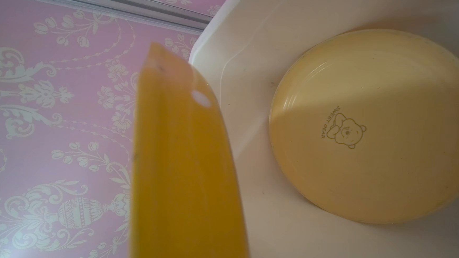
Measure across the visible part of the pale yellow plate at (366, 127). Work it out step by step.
Physical size ≈ 19.4 cm
Edge pixels: (364, 29), (364, 223)
Size in the image = 223 - 29 = 194 px
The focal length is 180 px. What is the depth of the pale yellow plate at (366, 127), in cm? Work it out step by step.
Depth = focal length · physical size / size in the image = 180 · 19.4 / 194 = 18.0 cm
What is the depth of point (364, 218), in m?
0.205
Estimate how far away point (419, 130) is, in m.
0.160
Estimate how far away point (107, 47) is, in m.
0.440
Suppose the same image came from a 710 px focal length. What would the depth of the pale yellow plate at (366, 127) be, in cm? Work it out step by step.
Depth = focal length · physical size / size in the image = 710 · 19.4 / 194 = 71.0 cm
